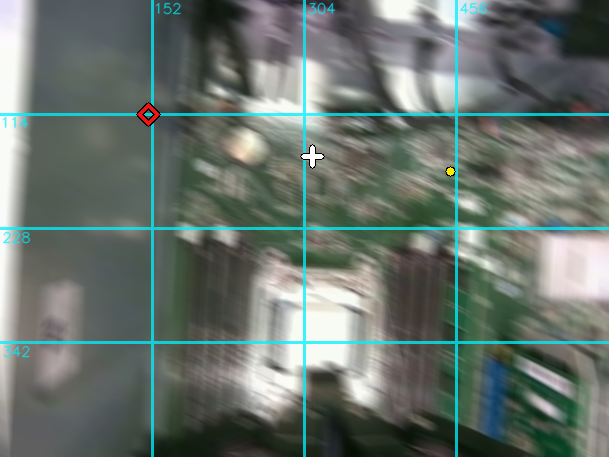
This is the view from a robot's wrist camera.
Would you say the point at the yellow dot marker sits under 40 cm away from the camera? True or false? true
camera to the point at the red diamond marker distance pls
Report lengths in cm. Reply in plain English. About 18.1 cm.
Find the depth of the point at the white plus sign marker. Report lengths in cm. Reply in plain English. Approximately 23.3 cm.
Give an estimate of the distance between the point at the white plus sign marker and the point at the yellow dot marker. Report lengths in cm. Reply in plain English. About 8.8 cm.
